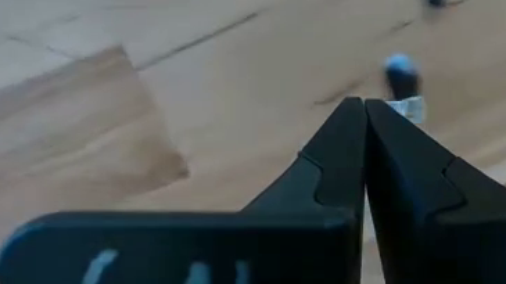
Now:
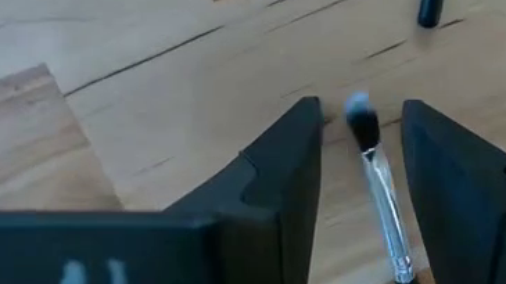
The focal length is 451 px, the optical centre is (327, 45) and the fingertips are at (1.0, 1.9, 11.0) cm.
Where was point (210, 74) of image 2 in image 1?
[256, 48]
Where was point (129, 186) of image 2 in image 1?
[191, 146]
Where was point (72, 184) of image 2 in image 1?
[142, 145]
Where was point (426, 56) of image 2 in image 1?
[434, 31]
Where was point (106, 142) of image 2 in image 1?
[172, 109]
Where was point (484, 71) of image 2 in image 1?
[482, 42]
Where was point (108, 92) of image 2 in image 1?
[173, 67]
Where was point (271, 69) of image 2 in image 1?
[307, 44]
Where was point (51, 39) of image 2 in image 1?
[126, 24]
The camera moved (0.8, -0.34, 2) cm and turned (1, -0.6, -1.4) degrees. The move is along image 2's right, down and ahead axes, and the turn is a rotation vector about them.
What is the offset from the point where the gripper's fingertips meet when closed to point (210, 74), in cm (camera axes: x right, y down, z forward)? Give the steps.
Same point in image 1: (256, 48)
Lens distortion: small
Corrected for the turn = (256, 48) rotated by (-1, 0.6, 1.4) degrees = (261, 54)
Shift in x = 261 - 210 = 51 px
Pixels from centre = 261 - 327 = -66 px
Depth = (focal length * move right - pixels from centre * move ahead) / shift = (451 * 0.8 - (-66) * 2) / 51 = (360.8 - (-132)) / 51 = 492.8 / 51 = 9.7 cm
Right of the camera = (x - centre x) * depth / focal length = (210 - 327) * 9.7 / 451 = -2.5 cm
Down from the camera = (y - centre y) * depth / focal length = (74 - 45) * 9.7 / 451 = 0.6 cm
From the fingertips = (right, down, depth) - fingertips = (-2.5, 0.6, 9.7) - (1.0, 1.9, 11.0) = (-3.5, -1.3, -1.3) cm
Between the fingers? maybe
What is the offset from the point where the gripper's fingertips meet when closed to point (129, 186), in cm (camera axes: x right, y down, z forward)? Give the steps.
Same point in image 1: (191, 146)
Lens distortion: small
Corrected for the turn = (191, 146) rotated by (-1, 0.6, 1.4) degrees = (193, 151)
Shift in x = 193 - 129 = 64 px
Pixels from centre = 193 - 327 = -134 px
Depth = (focal length * move right - pixels from centre * move ahead) / shift = (451 * 0.8 - (-134) * 2) / 64 = (360.8 - (-268)) / 64 = 628.8 / 64 = 9.8 cm
Right of the camera = (x - centre x) * depth / focal length = (129 - 327) * 9.8 / 451 = -4.3 cm
Down from the camera = (y - centre y) * depth / focal length = (186 - 45) * 9.8 / 451 = 3.1 cm
From the fingertips = (right, down, depth) - fingertips = (-4.3, 3.1, 9.8) - (1.0, 1.9, 11.0) = (-5.3, 1.2, -1.2) cm
Between the fingers? no
